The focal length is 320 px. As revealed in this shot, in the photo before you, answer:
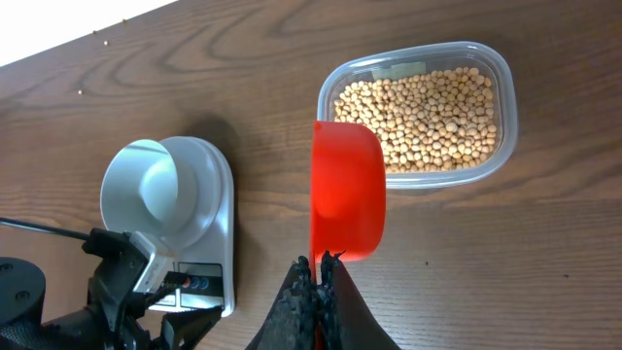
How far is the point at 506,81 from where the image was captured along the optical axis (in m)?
0.24

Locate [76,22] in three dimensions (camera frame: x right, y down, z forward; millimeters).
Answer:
(-406, -263, 546)

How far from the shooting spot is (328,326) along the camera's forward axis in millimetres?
64

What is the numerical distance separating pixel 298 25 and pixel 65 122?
1.504 feet

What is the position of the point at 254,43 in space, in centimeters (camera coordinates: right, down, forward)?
(-7.3, -17.7, 42.8)

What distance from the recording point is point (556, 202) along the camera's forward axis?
0.28 m

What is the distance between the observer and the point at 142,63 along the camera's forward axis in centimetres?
50.5

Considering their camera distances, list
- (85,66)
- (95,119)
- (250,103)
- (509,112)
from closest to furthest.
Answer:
(509,112), (250,103), (95,119), (85,66)

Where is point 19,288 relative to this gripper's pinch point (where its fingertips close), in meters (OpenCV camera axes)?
(-0.186, 0.040, 0.108)

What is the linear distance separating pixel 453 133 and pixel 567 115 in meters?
0.12

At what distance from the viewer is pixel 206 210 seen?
0.37 meters

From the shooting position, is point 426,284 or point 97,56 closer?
point 426,284

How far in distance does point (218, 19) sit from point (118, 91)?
0.21 meters

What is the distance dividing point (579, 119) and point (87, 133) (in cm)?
66.5

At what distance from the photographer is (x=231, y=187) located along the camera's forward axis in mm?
387

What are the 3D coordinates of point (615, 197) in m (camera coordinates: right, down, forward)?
(0.257, 0.021, 0.261)

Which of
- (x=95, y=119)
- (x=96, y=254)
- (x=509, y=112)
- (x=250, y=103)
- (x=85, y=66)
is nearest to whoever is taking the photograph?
(x=509, y=112)

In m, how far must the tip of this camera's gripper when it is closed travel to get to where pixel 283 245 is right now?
0.28

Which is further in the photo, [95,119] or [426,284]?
[95,119]

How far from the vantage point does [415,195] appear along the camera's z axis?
0.32m

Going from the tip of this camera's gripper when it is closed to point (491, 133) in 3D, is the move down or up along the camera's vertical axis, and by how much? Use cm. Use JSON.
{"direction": "up", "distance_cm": 6.7}

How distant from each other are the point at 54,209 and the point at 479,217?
2.093 feet

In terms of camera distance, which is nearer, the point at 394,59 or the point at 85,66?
the point at 394,59

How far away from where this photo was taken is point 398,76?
295 millimetres

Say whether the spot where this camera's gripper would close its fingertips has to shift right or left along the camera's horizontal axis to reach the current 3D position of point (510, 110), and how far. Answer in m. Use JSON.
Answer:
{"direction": "right", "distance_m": 0.157}

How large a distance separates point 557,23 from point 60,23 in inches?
28.63

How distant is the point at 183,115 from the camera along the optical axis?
0.46 metres
